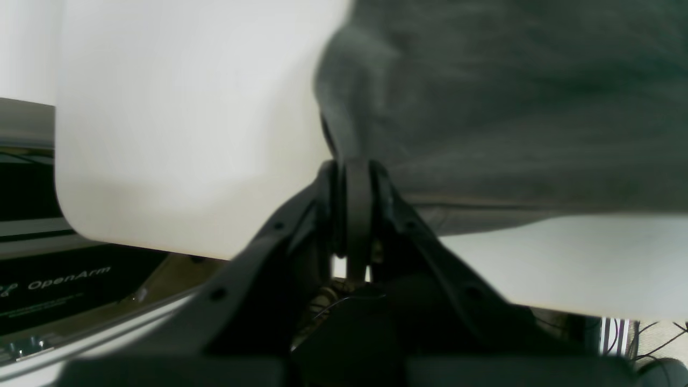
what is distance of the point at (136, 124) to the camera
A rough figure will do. 24 cm
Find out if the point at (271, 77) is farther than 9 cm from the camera Yes
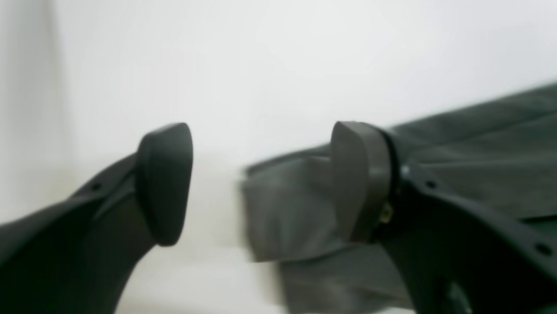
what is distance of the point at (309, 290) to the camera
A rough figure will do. 22 cm
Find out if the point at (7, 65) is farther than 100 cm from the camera No
